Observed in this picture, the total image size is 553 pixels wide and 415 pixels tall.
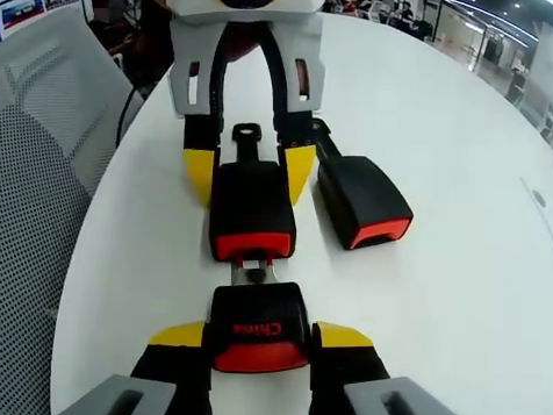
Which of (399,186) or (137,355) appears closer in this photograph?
(137,355)

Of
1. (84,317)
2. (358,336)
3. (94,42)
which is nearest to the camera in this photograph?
(358,336)

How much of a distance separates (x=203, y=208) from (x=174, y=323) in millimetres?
88

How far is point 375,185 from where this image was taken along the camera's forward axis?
16.6cm

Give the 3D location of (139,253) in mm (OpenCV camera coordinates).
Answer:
(-94, 32, 150)

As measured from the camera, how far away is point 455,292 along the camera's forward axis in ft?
0.486

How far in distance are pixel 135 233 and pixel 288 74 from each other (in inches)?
6.02

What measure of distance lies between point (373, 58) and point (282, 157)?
493mm

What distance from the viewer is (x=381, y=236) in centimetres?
15.8

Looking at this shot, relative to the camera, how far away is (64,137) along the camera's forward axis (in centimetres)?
19.0

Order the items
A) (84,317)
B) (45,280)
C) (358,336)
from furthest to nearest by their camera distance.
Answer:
1. (45,280)
2. (84,317)
3. (358,336)

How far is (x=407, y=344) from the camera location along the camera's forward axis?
12.4cm

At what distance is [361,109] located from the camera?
0.999 ft

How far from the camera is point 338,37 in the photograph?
572 mm

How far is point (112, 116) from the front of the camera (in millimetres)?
250

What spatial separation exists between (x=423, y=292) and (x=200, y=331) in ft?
0.493

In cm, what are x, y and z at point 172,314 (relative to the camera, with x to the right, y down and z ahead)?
(-6.1, 6.3, 12.7)

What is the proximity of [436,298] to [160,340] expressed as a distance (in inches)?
7.00

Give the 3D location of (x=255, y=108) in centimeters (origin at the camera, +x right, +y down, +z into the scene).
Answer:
(-2.4, -12.0, 28.3)

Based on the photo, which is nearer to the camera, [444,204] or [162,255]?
[162,255]

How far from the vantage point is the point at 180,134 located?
0.242 meters

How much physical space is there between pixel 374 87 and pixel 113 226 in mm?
414

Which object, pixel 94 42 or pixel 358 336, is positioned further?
pixel 94 42
